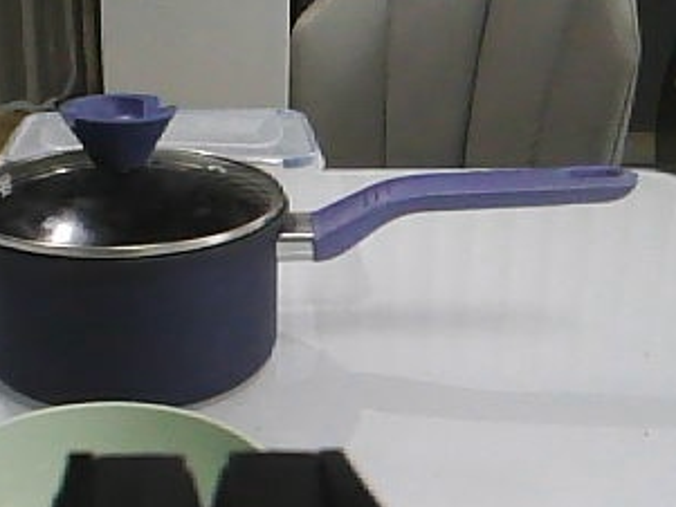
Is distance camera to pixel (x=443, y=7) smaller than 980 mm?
No.
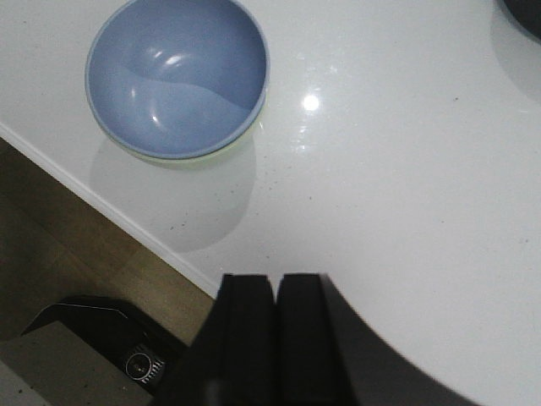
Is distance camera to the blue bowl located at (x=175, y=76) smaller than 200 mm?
No.
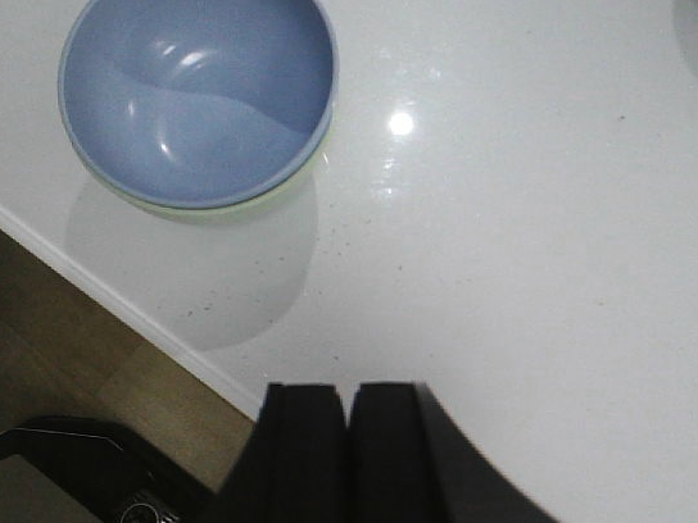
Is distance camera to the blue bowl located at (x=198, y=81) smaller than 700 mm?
Yes.
